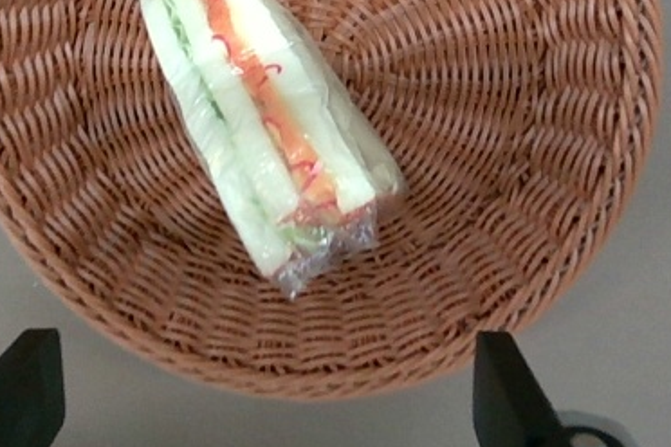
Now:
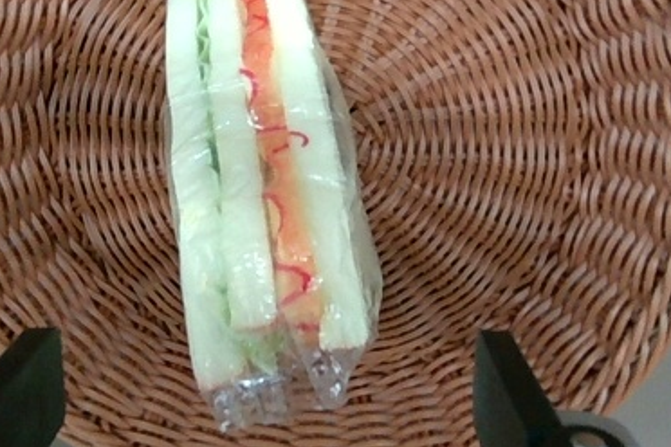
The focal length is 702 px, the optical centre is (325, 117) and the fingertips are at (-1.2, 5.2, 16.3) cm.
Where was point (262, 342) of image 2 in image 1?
[297, 225]
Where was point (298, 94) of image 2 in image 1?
[261, 36]
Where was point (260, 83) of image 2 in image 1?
[230, 40]
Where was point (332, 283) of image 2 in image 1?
[332, 161]
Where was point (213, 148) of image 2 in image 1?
[213, 102]
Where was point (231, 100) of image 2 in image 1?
[213, 61]
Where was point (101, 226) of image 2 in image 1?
[169, 212]
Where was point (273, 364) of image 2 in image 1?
[311, 238]
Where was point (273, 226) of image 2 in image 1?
[276, 140]
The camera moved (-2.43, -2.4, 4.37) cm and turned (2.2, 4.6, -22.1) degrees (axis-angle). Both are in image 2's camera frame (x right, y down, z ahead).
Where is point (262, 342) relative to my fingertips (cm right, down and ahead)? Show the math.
In image 1: (297, 225)
Lens distortion: small
Without the rotation = (297, 225) rotated by (-2.2, -4.6, 22.1) degrees = (197, 224)
Shift in y = 224 − 342 = -118 px
Pixels from centre = 224 − 117 = 107 px
Depth = (focal length × move down − pixels from centre × move ahead) / shift = (702 × (-2.4) − 107 × 4.37) / (-118) = (-1684.8 − 467.59) / (-118) = -2152.39 / (-118) = 18.2 cm
Right of the camera = (x − centre x) × depth / focal length = (262 − 325) × 18.2 / 702 = -1.6 cm
Down from the camera = (y − centre y) × depth / focal length = (342 − 117) × 18.2 / 702 = 5.8 cm
From the fingertips = (right, down, depth) − fingertips = (-1.6, 5.8, 18.2) − (-1.2, 5.2, 16.3) = (-0.4, 0.6, 1.9) cm
Is that point where the fingertips would close? no
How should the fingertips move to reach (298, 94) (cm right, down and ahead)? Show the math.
In image 1: (261, 36)
Lens distortion: small
Without the rotation = (261, 36) rotated by (-2.2, -4.6, 22.1) degrees = (236, 33)
Shift in x = 236 − 298 = -62 px
Pixels from centre = 236 − 325 = -89 px
Depth = (focal length × move right − pixels from centre × move ahead) / shift = (702 × (-2.43) − (-89) × 4.37) / (-62) = (-1705.86 − (-388.93)) / (-62) = -1316.93 / (-62) = 21.2 cm
Right of the camera = (x − centre x) × depth / focal length = (298 − 325) × 21.2 / 702 = -0.8 cm
Down from the camera = (y − centre y) × depth / focal length = (94 − 117) × 21.2 / 702 = -0.7 cm
From the fingertips = (right, down, depth) − fingertips = (-0.8, -0.7, 21.2) − (-1.2, 5.2, 16.3) = (0.4, -5.9, 4.9) cm
Is that point where the fingertips would close? no
